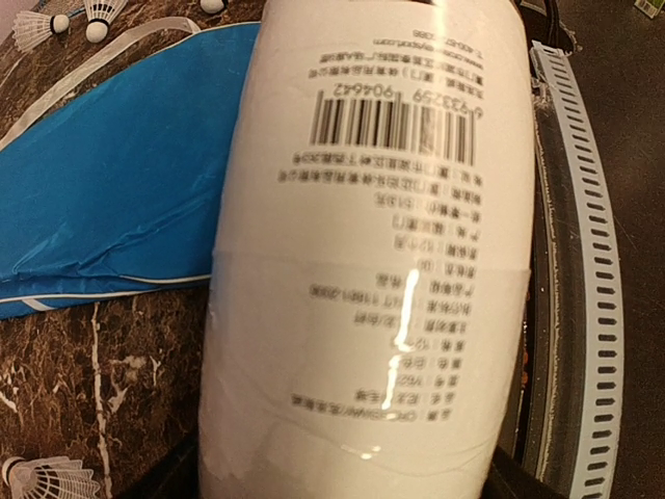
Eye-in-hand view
**From where this photo was taken, how far away is the surface at column 69, row 438? Round it.**
17 cm

**Check whether the distance from the camera to the surface at column 26, row 366 is below 40 cm.**
yes

**Give me the depth of the surface at column 137, row 451. Round it.**
7 cm

**Determine whether the surface at column 157, row 108 is positioned at a distance of less than 40 cm from the camera.**
yes

**More than 10 cm between the camera and the surface at column 566, row 262?**
yes

